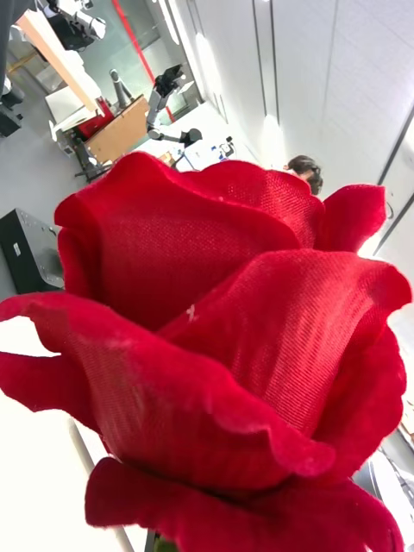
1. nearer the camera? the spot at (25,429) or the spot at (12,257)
The spot at (25,429) is in front.
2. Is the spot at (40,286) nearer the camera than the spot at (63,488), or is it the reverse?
It's the spot at (63,488).
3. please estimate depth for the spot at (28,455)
46.6cm or so.
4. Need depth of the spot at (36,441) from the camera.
About 49.4cm.
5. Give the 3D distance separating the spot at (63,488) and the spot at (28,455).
About 7.5cm.
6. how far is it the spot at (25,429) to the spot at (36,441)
2.5cm or so.
